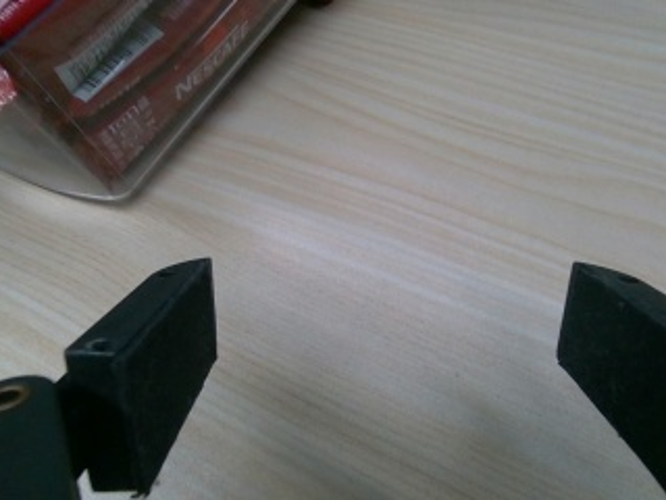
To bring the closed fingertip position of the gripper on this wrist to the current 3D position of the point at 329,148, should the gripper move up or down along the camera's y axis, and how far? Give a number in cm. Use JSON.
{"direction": "up", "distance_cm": 4.3}

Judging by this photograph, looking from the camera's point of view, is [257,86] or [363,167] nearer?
[363,167]

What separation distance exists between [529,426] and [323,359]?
0.183ft

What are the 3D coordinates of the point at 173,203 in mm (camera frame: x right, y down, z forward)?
(-53, -16, 152)

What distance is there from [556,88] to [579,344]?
13.5 centimetres

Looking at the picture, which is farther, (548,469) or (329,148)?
(329,148)

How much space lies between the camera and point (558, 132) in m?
0.169

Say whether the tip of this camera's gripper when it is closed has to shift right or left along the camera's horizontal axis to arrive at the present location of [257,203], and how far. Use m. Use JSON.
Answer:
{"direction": "left", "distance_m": 0.037}

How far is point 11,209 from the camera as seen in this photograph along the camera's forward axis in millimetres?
152

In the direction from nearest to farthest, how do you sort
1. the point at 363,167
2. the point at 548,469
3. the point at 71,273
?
the point at 548,469, the point at 71,273, the point at 363,167

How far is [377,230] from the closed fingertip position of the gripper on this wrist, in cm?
3.6

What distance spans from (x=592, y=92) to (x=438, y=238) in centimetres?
10.1

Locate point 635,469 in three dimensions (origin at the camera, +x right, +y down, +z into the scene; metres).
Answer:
(0.074, 0.054, 0.108)

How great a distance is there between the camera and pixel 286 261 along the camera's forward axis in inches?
5.52

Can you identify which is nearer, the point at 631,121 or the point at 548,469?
the point at 548,469

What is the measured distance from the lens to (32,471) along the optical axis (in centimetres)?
4.6

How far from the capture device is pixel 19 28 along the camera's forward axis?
0.327 feet

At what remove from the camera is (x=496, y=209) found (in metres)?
0.150

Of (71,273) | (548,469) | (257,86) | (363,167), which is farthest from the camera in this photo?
(257,86)

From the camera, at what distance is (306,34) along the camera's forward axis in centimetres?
20.2

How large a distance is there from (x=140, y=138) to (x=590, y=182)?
0.152 meters

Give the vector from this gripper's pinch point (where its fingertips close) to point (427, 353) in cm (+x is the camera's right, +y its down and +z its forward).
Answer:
(1.5, 2.2, 1.2)

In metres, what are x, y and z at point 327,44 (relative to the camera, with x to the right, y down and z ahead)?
(-0.002, -0.090, 0.198)

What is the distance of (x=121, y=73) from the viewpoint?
0.127 m

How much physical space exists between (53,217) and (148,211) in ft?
0.102

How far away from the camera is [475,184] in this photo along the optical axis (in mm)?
156

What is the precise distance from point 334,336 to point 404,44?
13.8 cm
